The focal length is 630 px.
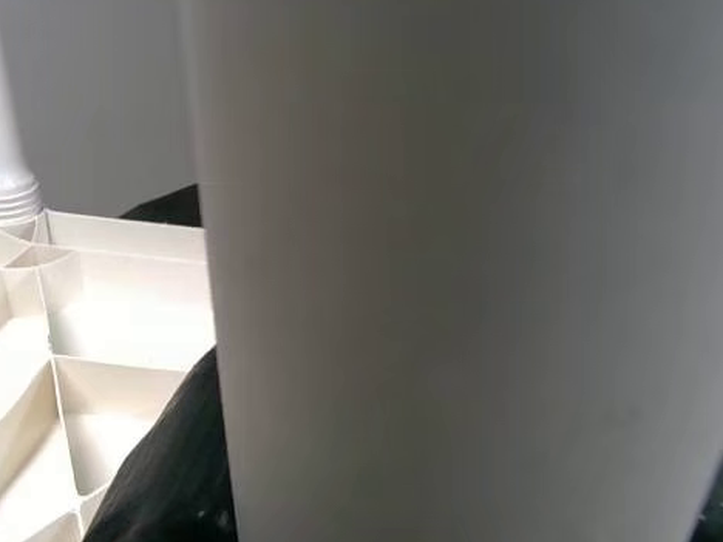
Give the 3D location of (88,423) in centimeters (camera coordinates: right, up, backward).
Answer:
(-13.2, -7.4, -30.0)

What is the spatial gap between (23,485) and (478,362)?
0.266 meters

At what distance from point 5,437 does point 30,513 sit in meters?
0.051

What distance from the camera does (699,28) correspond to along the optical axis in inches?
1.80

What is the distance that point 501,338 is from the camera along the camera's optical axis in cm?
5.3

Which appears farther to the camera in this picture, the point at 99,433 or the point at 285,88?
the point at 99,433

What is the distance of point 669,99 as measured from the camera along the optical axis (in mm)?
47

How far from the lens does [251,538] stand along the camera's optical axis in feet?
0.201

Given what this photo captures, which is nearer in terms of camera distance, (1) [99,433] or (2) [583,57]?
(2) [583,57]

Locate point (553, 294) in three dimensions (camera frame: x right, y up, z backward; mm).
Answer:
(16, -2, -51)

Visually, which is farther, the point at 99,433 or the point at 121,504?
the point at 99,433

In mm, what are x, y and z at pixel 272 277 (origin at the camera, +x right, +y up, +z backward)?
(-8, -1, -57)

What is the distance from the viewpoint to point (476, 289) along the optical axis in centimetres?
5.2

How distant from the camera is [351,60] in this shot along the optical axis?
0.047m

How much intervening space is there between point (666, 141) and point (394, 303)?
25 millimetres

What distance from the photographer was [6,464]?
0.877 feet

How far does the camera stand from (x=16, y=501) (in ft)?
0.817

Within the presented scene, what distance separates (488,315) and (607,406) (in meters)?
0.015

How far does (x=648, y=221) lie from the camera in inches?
1.97
